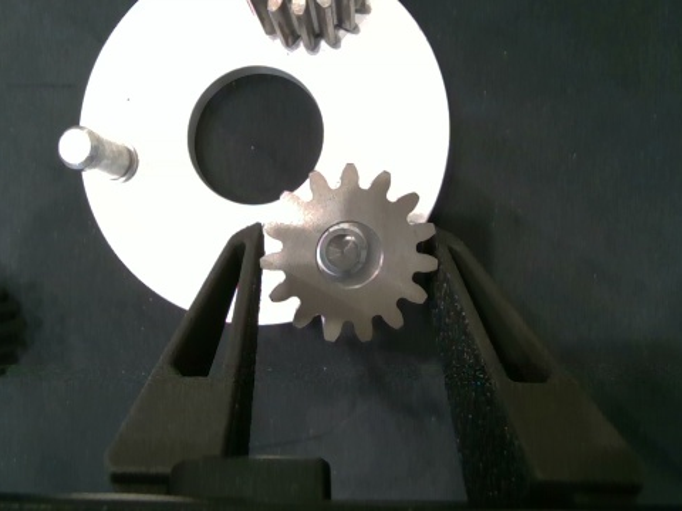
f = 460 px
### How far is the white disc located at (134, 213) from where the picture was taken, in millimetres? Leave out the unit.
167

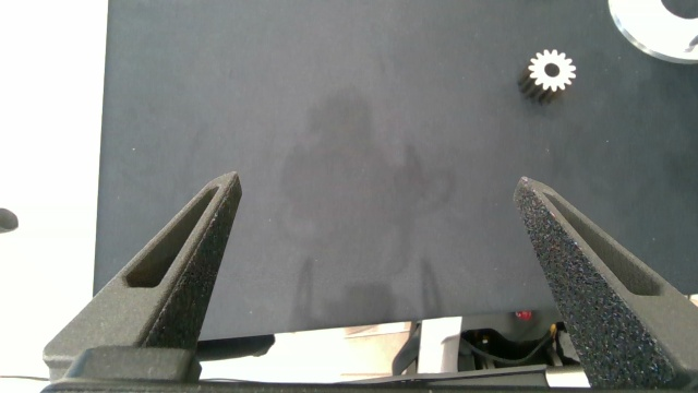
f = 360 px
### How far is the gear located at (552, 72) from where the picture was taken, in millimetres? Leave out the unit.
337

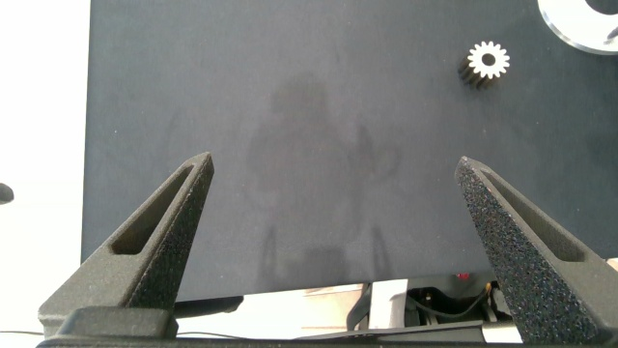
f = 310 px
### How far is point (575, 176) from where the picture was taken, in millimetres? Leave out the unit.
325

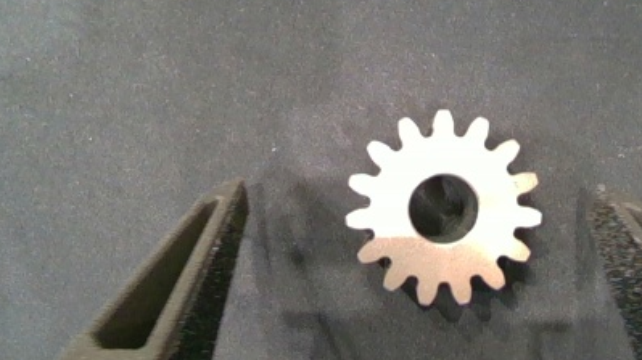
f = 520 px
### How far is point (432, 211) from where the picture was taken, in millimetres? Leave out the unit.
134

